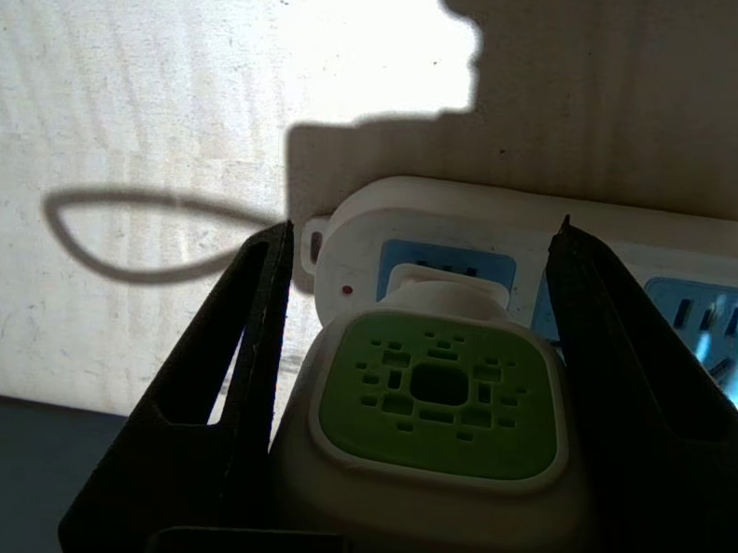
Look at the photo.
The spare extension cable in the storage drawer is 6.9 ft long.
From where this photo was taken, how far away is the surface at (172,58), in centimeters? Answer: 18
What's the distance to the surface at (550,228) from the camera position, in centimeters? Answer: 15
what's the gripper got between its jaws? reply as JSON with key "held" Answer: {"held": "white block-shaped device with a green patterned face"}
Check: the power strip @ (704,294) nearer than 10 cm to camera? Write 1 for yes and 0 for no. Answer: 0
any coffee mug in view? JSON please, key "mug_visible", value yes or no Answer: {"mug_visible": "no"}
In terms of depth, which comes first from the camera: the surface at (146,282) or the surface at (640,152)? Answer: surface at (640,152)
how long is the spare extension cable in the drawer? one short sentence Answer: The spare extension cable is 6.9 ft long.
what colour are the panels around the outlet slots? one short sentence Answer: The panels around the outlet slots are blue.
